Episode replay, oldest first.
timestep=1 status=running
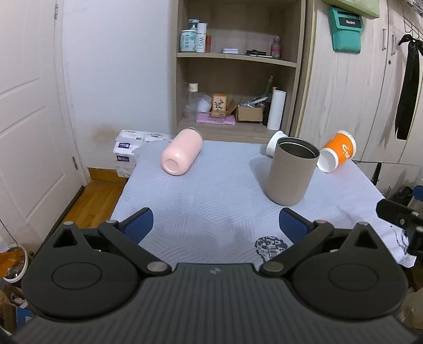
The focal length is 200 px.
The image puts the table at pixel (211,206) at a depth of 31.7 centimetres.
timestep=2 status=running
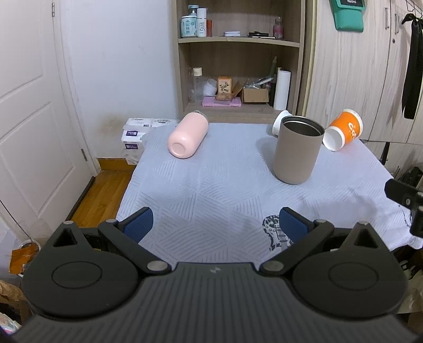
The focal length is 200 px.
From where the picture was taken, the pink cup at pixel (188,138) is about 36.3 centimetres away.
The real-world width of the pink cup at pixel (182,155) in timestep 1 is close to 5.9 centimetres.
